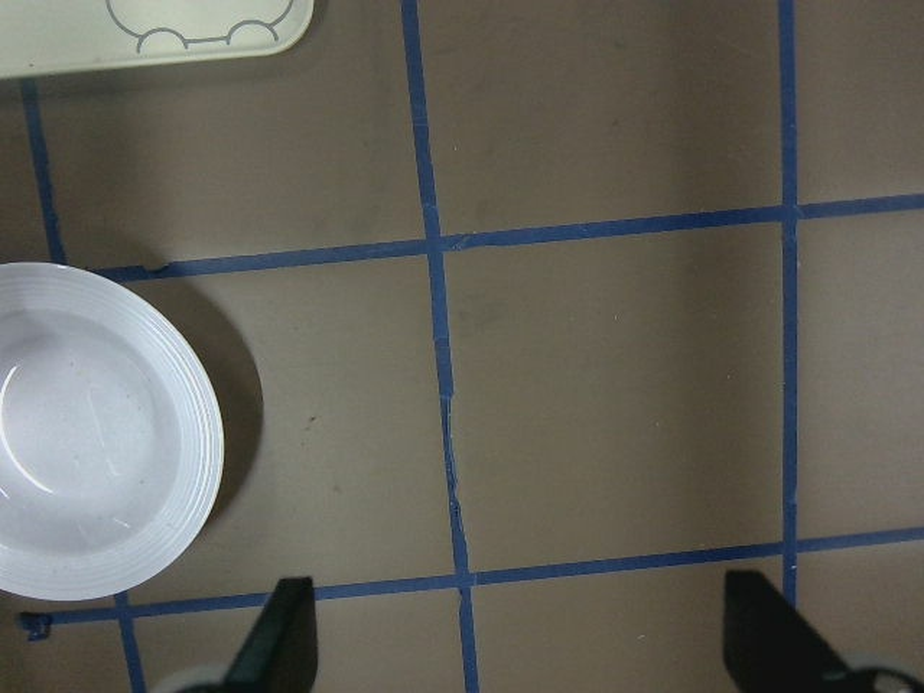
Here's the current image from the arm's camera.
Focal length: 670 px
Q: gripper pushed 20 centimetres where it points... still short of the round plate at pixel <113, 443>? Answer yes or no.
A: Yes
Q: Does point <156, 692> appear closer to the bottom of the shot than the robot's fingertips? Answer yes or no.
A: Yes
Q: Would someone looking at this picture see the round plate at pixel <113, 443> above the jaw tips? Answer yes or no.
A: Yes
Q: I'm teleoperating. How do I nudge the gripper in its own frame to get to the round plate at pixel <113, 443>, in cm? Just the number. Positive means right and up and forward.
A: (-25, -4, 29)
